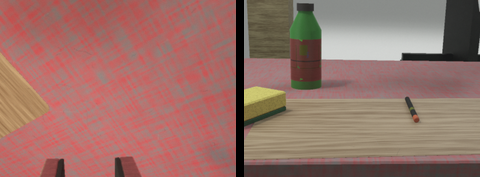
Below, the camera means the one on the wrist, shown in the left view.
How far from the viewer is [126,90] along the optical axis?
10.38 inches

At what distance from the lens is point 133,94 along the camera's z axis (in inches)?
10.45

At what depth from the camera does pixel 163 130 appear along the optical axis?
0.940 feet

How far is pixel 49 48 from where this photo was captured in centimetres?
24.7

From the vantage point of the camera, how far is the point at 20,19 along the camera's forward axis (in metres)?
0.234

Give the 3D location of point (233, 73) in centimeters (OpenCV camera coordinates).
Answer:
(10.4, -1.4, 24.4)

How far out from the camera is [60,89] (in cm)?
27.1

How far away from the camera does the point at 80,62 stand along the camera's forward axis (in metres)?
0.252

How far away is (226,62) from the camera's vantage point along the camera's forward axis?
240 millimetres

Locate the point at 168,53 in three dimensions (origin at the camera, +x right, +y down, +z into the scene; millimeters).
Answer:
(46, -32, 240)

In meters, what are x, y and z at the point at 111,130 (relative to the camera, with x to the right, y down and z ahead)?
(-0.008, 0.050, 0.294)

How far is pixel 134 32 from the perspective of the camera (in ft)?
0.762
